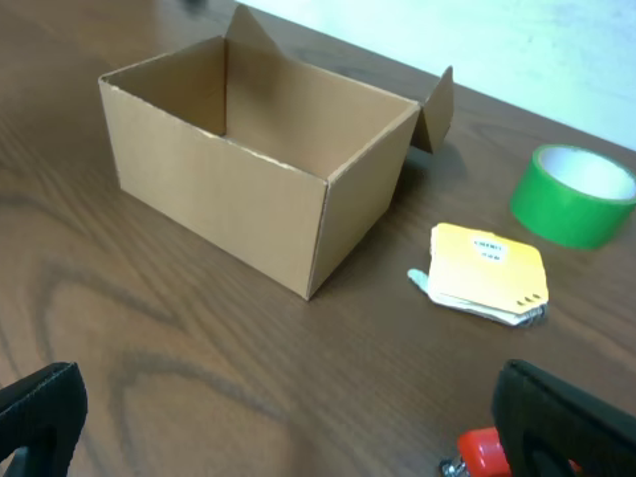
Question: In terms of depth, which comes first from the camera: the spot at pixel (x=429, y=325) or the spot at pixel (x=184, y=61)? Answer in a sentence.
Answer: The closer one is the spot at pixel (x=429, y=325).

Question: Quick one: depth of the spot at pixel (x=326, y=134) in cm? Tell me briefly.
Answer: About 37.8 cm from the camera.

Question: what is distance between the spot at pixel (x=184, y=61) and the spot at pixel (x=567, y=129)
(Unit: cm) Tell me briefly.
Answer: Straight line: 46.8 cm.

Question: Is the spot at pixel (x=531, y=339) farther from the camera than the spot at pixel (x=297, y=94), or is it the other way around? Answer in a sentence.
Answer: That would be the spot at pixel (x=297, y=94).

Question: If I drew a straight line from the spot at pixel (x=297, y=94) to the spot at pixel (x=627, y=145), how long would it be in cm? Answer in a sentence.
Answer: It's about 41.9 cm.

